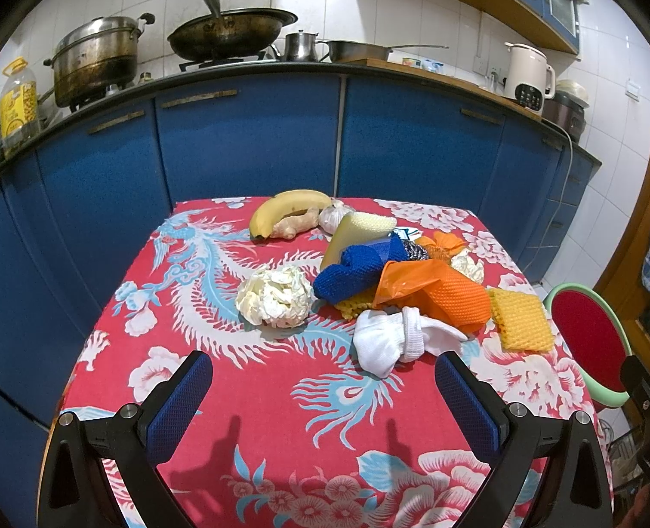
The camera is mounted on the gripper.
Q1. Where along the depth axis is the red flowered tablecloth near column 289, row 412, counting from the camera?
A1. ~6.8in.

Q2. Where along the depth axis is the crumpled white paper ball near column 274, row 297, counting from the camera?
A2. ~8.4in.

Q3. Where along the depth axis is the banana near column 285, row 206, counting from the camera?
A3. ~14.8in.

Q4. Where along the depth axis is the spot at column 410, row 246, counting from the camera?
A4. ~9.5in.

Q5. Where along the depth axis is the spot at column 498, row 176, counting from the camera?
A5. ~25.6in.

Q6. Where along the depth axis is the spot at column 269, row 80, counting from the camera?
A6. ~16.4in.

